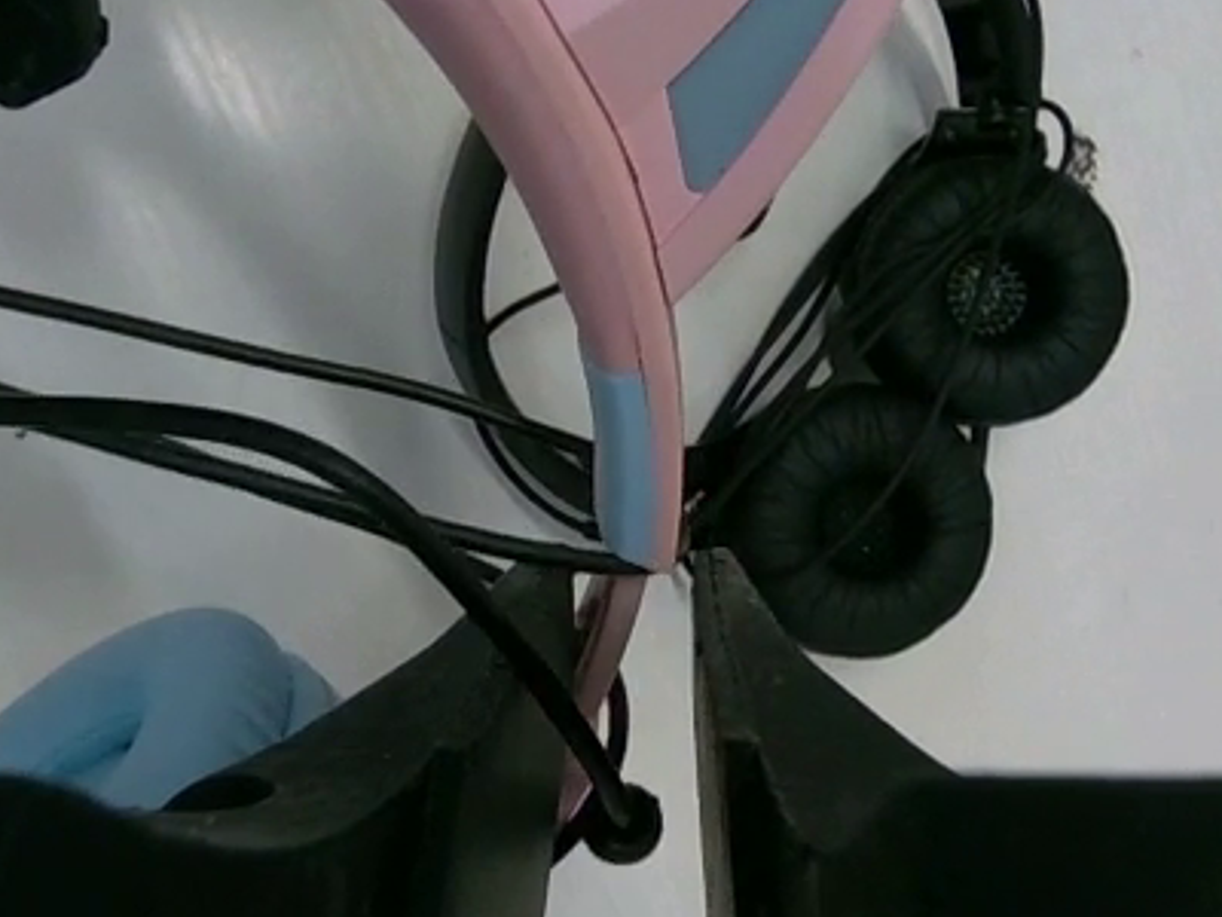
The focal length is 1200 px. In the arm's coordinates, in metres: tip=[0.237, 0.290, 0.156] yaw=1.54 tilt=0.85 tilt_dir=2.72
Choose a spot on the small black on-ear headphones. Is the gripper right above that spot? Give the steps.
Small black on-ear headphones: at (960, 307)
Where the gripper would land: (416, 442)
Offset right in the picture ≈ 0.128 m
Offset up in the picture ≈ 0.031 m
Picture right, in the arm's axes = (cos(yaw), sin(yaw)) = (cos(1.54), sin(1.54)) = (0.031, 1.000)
Picture up, in the arm's axes = (-sin(yaw), cos(yaw)) = (-1.000, 0.031)
Move = offset right × picture right + offset up × picture up = 0.128 × (0.031, 1.000) + 0.031 × (-1.000, 0.031) = (-0.027, 0.129) m
New position = tip + move = (0.237, 0.290) + (-0.027, 0.129) = (0.210, 0.419) m
Distance to move = √((-0.027)² + 0.129²) = 0.132 m
Lined up (within 0.02 m)? 0.132 ≥ 0.02, so no
